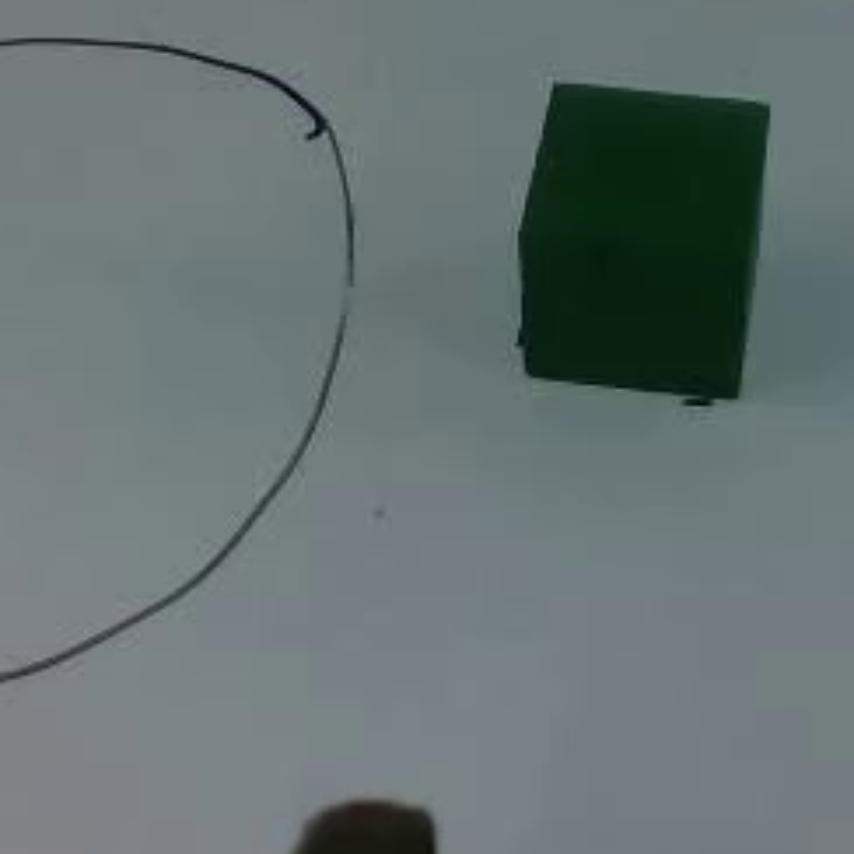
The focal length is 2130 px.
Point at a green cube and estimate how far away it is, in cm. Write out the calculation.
Position in the image: (638, 243)
Edge pixels: (621, 387), (655, 92)
Size in the image = sqrt((655 - 621)^2 + (387 - 92)^2) = 297 px
Actual size: about 6.6 cm
Depth = focal length * actual size / size in the image = 2130 * 6.6 / 297 = 47.3 cm
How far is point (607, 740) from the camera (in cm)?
42.4
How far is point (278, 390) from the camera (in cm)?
48.9
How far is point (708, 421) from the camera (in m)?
0.477
